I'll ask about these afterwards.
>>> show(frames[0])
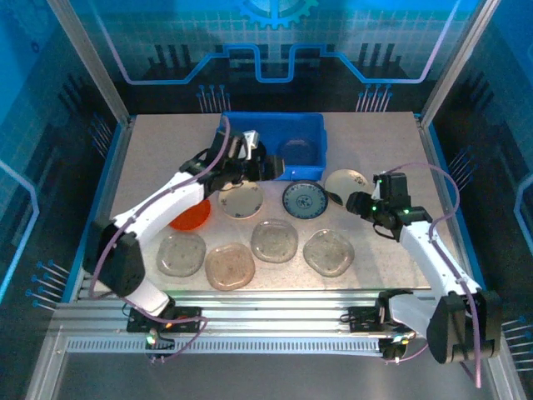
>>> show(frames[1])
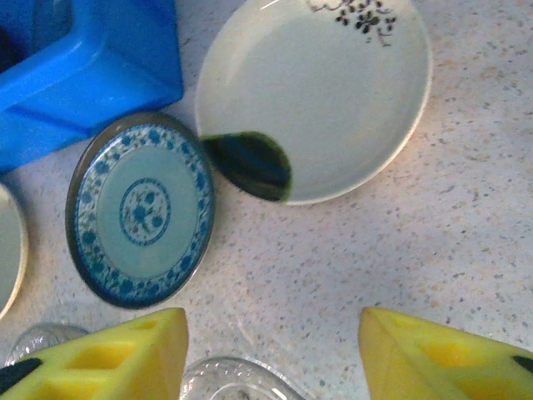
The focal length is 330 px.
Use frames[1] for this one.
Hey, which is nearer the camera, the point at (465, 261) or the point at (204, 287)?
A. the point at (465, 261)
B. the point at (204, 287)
A.
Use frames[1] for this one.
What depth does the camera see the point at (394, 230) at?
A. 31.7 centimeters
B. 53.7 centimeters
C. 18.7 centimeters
C.
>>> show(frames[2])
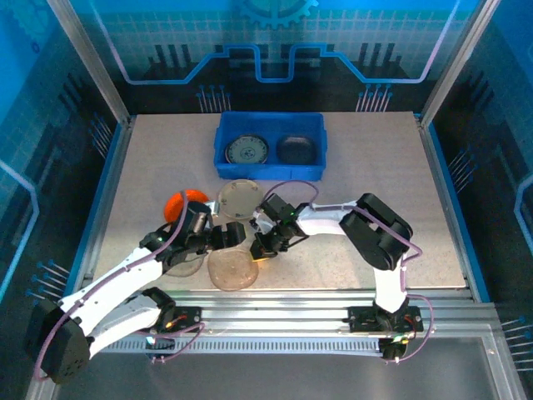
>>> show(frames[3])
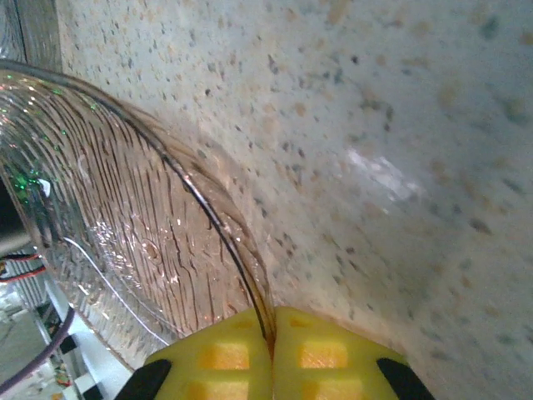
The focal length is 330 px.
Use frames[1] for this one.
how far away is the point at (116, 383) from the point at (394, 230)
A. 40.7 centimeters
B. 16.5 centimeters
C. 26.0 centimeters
B.
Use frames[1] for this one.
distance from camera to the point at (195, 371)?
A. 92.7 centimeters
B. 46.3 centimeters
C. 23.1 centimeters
C.
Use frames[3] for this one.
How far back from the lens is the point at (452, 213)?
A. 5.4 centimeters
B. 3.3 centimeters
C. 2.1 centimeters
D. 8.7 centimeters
A.
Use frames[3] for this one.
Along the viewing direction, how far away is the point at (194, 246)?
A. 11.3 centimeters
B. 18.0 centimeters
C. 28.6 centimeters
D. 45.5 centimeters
A.
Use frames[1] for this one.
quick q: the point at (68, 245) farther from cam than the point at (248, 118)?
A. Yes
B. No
A.
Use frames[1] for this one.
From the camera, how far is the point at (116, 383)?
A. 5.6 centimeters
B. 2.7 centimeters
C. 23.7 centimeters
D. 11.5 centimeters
A.
